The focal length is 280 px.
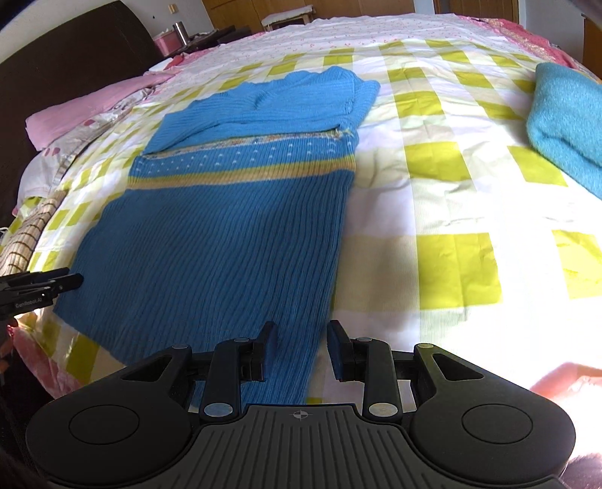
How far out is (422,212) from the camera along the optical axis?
0.194m

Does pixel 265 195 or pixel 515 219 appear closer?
pixel 515 219

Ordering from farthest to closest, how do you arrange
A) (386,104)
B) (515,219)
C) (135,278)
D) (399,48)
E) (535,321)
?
(399,48) > (386,104) > (135,278) > (515,219) > (535,321)

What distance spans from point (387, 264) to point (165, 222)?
216mm

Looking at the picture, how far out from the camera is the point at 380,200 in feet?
0.697

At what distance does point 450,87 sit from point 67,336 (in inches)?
22.57

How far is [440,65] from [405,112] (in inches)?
7.64

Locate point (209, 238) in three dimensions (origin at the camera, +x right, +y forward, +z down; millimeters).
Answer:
(-79, 231, -18)

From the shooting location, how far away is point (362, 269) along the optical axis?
0.605 feet

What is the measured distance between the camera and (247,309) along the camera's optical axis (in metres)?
0.183

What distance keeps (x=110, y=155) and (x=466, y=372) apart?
0.645m

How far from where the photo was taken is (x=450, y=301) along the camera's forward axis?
152mm

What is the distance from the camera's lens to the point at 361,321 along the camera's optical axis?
16.5cm

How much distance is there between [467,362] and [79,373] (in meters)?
0.309

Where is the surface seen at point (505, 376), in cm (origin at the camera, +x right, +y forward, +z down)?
(11.4, 11.6, 6.5)

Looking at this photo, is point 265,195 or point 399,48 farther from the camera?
point 399,48

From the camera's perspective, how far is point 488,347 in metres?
0.128

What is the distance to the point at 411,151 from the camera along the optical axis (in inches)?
9.31

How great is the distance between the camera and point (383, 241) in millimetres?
191

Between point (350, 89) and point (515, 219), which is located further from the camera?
point (350, 89)

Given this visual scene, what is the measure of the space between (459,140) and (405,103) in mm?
94

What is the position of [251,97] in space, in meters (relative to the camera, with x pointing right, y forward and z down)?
(-0.068, 0.332, -0.219)

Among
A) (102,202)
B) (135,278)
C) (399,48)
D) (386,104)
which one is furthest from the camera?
(399,48)
